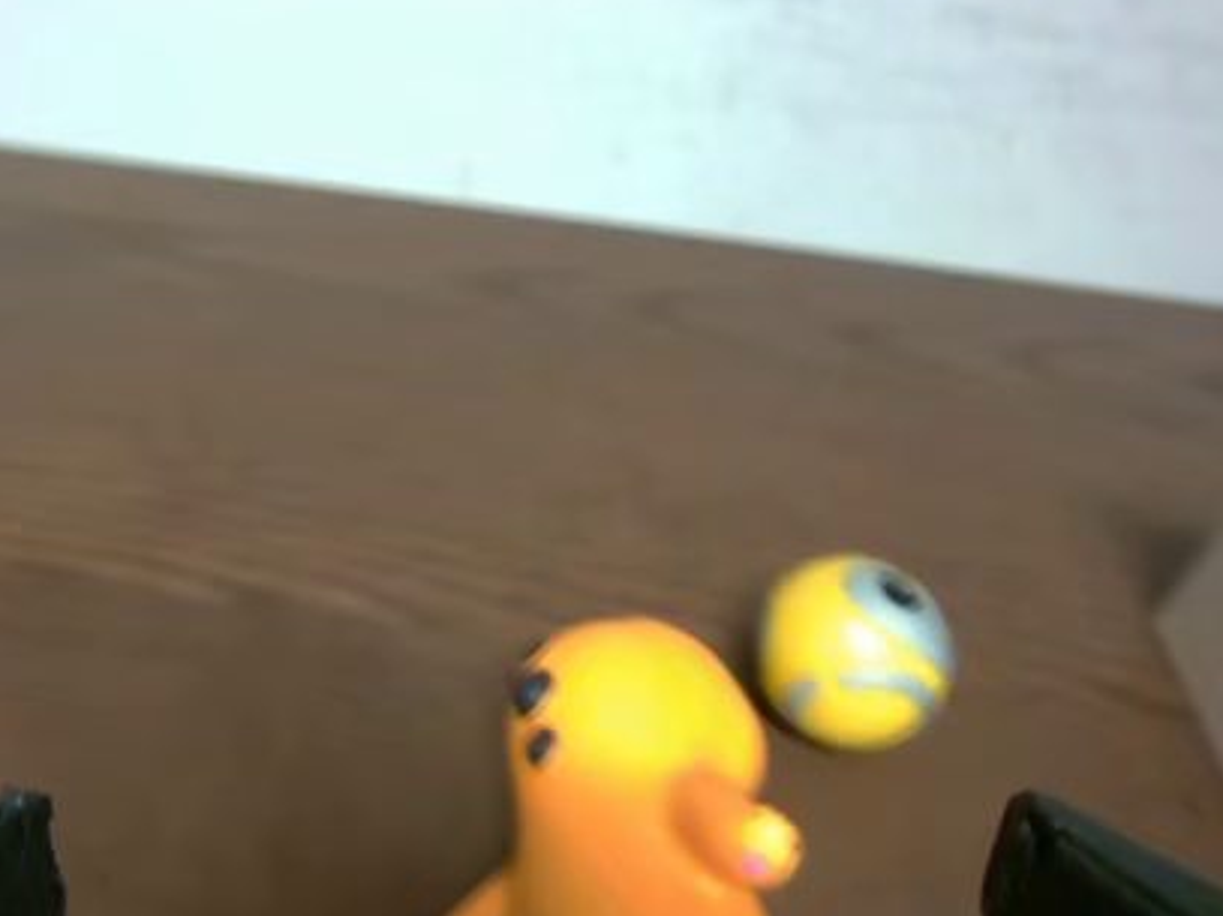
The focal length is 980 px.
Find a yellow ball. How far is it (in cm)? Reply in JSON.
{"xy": [857, 650], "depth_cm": 27.5}
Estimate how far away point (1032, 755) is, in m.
0.314
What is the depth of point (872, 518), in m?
0.401
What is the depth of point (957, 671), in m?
0.339
